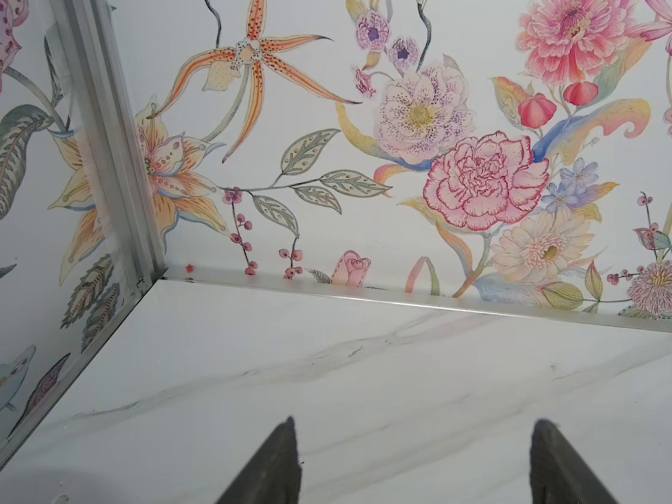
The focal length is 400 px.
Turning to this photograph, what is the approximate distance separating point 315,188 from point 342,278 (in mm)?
137

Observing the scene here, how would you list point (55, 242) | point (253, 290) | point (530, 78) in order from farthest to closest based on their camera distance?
point (253, 290)
point (55, 242)
point (530, 78)

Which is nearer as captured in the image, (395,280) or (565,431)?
(565,431)

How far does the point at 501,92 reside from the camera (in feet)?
1.403

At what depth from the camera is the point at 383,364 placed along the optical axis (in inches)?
18.48

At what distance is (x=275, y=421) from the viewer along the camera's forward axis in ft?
1.386

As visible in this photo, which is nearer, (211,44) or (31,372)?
(211,44)

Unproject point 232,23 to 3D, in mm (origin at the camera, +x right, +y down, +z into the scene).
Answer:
(-107, -231, 444)

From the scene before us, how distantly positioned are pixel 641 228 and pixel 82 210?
2.292 ft

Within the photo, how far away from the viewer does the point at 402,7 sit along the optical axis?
0.402 meters

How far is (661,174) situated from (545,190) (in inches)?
5.88

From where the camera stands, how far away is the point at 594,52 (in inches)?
15.14

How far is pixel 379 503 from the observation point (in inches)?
14.09

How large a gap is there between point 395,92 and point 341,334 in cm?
27.7

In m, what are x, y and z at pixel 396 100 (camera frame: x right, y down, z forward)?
(0.072, -0.167, 0.455)

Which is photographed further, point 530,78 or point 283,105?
point 283,105

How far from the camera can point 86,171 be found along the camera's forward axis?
0.516 m

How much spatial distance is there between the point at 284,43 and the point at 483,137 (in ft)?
0.818

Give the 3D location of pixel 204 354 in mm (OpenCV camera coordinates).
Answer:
(-135, 102, 487)

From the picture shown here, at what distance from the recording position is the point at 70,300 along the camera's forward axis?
0.530 metres

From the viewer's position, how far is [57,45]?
44.9 cm

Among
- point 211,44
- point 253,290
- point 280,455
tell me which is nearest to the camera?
point 280,455

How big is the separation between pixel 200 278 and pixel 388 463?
359mm
